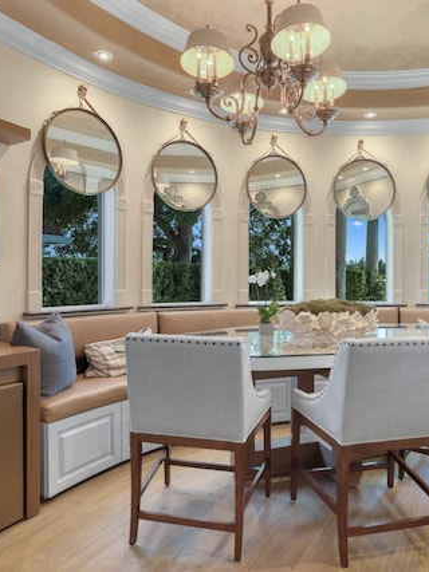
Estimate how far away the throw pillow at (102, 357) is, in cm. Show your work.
Edge pixels: (85, 357), (126, 357)
Real span ≈ 28.3 cm
Span in pixels = 126 - 85 = 41 px
Focal length ≈ 470 px
Distance from the camera = focal length × real span / span in pixels = 470 × 28.3 / 41 = 324.4 cm
